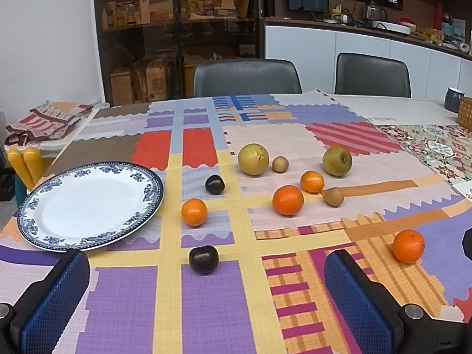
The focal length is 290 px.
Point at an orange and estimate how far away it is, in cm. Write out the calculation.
Pixel: (288, 197)
Opposite edges: (283, 215), (293, 185)
Size in the image = sqrt((293 - 283)^2 + (215 - 185)^2) = 32 px
Real size ≈ 3.8 cm
Distance from the camera = focal length * real size / size in the image = 290 * 3.8 / 32 = 34.4 cm
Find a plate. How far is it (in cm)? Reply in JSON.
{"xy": [92, 206], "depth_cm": 37.7}
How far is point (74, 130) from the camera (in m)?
1.333
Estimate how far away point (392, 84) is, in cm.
97.7
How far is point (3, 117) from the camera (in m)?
1.650
